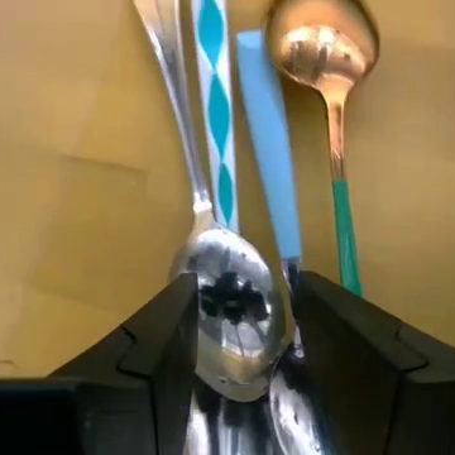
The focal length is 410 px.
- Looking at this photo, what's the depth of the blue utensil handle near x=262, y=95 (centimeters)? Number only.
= 15.5
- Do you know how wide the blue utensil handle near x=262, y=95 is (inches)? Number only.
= 0.5
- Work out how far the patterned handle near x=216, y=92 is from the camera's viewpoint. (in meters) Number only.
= 0.155
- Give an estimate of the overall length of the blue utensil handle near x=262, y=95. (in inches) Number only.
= 3.5
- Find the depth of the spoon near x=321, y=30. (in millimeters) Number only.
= 150
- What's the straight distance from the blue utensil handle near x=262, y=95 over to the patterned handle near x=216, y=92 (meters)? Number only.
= 0.017
